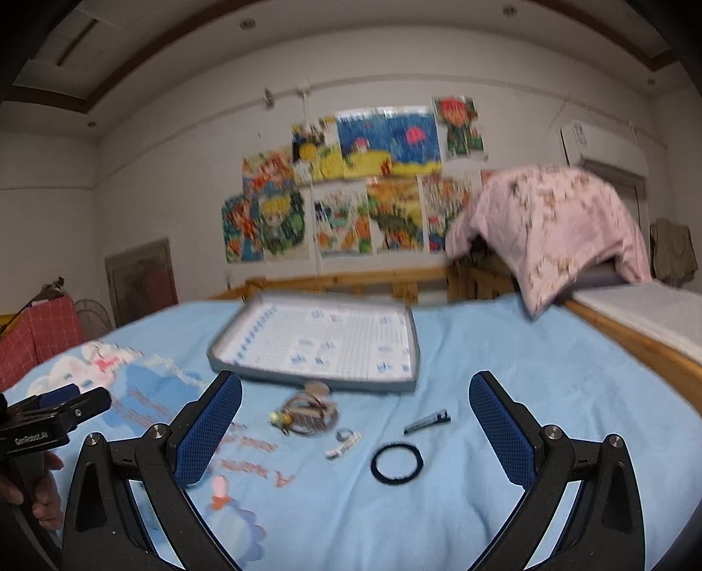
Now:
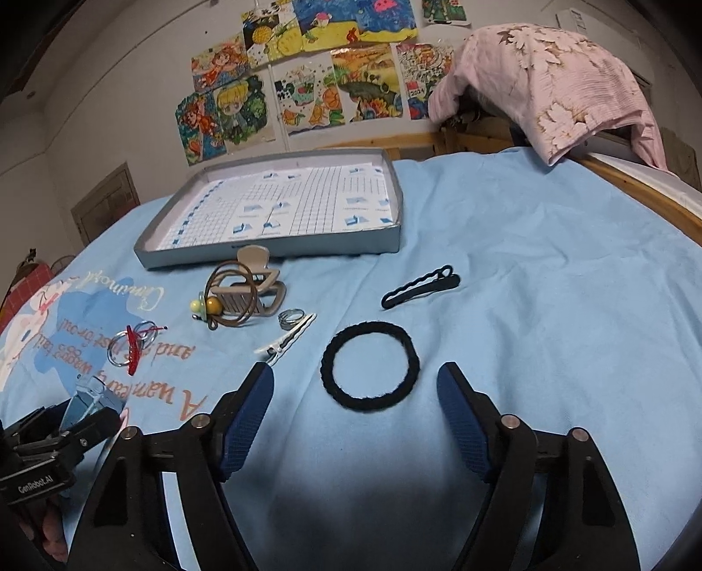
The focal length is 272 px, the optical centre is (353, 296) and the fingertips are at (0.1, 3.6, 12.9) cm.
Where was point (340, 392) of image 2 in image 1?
[380, 475]
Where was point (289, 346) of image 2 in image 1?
[345, 452]
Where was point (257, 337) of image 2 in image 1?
[321, 444]
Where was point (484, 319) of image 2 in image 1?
[461, 442]
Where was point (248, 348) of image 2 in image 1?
[317, 451]
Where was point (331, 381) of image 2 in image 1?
[375, 470]
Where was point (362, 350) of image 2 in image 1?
[391, 455]
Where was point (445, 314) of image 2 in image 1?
[439, 439]
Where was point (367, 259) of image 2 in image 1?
[392, 398]
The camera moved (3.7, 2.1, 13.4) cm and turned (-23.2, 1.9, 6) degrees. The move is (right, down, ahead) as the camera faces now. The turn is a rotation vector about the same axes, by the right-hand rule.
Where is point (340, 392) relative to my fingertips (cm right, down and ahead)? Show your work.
Match in image 1: (380, 475)
Lens distortion: too large to triangulate
Depth by eye ≈ 13.2 cm
Right of the camera ≈ -0.7 cm
Down from the camera ≈ 4.9 cm
From the fingertips = (right, down, depth) - fingertips = (-0.7, 4.9, 13.2) - (0.1, 3.6, 12.9) = (-0.8, 1.3, 0.3) cm
Between the fingers? maybe
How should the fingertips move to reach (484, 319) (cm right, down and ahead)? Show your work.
Match in image 1: (461, 442)
Lens distortion: too large to triangulate
Depth by eye ≈ 13.5 cm
Right of the camera ≈ 7.2 cm
Down from the camera ≈ 1.3 cm
From the fingertips = (right, down, depth) - fingertips = (7.2, 1.3, 13.5) - (0.1, 3.6, 12.9) = (7.1, -2.3, 0.6) cm
Between the fingers? no
